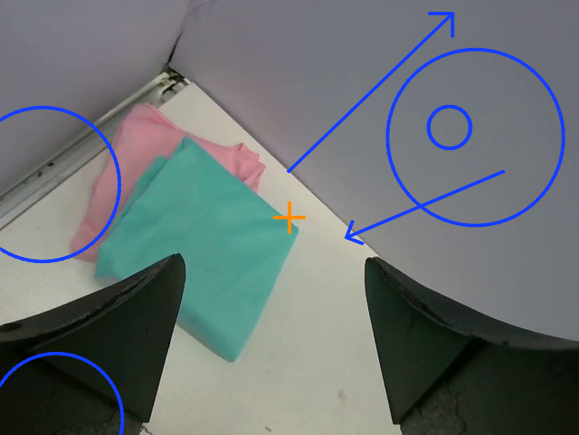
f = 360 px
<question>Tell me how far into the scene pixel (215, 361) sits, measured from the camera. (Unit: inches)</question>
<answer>17.7 inches</answer>
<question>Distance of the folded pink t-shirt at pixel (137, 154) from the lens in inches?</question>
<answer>17.8 inches</answer>
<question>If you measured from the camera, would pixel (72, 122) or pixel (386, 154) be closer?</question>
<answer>pixel (72, 122)</answer>
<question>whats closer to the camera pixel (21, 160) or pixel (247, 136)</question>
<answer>pixel (21, 160)</answer>
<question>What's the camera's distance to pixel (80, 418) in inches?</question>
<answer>3.0 inches</answer>
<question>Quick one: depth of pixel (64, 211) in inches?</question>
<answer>16.3 inches</answer>
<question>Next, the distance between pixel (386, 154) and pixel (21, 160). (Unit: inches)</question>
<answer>17.6 inches</answer>
